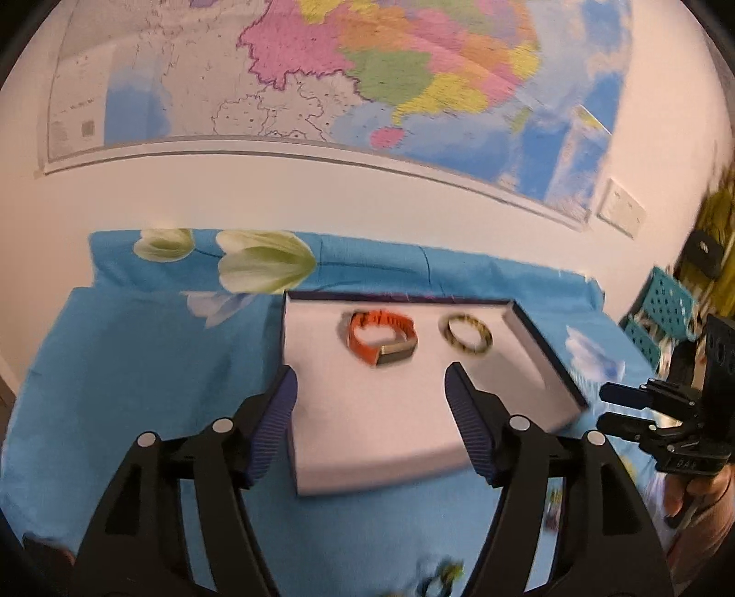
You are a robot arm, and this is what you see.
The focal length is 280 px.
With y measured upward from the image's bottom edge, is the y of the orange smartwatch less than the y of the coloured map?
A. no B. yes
B.
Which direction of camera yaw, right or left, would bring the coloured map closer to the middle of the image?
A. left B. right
B.
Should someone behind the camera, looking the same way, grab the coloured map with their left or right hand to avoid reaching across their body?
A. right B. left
A.
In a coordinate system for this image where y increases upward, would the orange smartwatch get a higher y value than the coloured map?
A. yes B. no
B.
